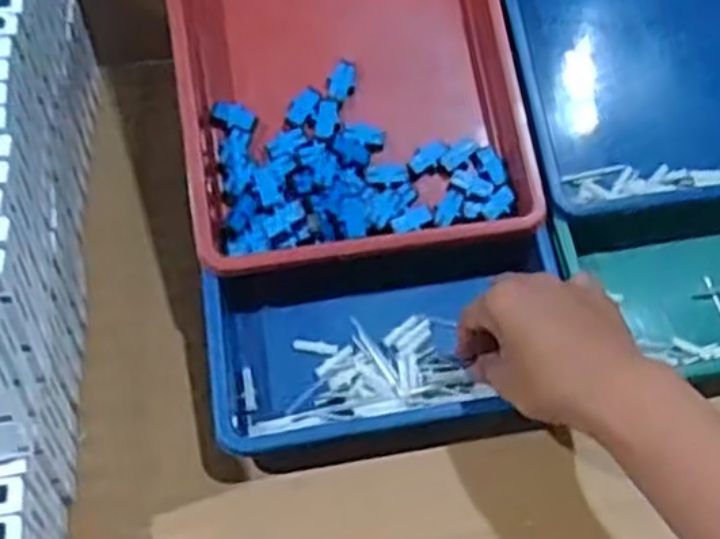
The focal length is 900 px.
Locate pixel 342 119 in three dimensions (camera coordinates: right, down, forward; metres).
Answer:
(-0.012, -0.110, 0.671)

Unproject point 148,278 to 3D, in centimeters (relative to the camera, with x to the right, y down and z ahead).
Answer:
(-15.3, 0.7, 68.7)

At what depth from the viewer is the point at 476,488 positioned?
57.0 cm

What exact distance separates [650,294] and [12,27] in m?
0.462

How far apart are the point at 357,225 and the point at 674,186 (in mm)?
245

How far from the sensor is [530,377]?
50.4 cm

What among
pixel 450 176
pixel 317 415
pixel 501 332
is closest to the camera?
pixel 501 332

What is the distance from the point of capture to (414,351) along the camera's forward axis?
0.620m

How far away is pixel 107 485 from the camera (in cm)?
58.3

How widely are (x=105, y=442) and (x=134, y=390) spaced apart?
4.0 cm

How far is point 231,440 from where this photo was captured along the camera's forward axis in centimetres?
56.6

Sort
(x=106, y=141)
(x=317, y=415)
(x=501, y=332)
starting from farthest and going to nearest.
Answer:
(x=106, y=141), (x=317, y=415), (x=501, y=332)

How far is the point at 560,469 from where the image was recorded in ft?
1.871

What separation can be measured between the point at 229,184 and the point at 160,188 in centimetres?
12.2

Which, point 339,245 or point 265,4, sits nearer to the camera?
point 339,245

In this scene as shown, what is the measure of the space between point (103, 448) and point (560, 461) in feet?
0.960

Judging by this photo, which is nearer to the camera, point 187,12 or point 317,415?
point 317,415

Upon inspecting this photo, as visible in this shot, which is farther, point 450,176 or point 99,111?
point 99,111

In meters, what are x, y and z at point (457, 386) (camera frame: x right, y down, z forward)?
(0.066, 0.079, 0.604)

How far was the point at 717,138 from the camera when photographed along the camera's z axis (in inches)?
27.21

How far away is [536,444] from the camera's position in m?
0.580

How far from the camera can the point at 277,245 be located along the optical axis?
0.618m

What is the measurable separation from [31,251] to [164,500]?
17.1 centimetres
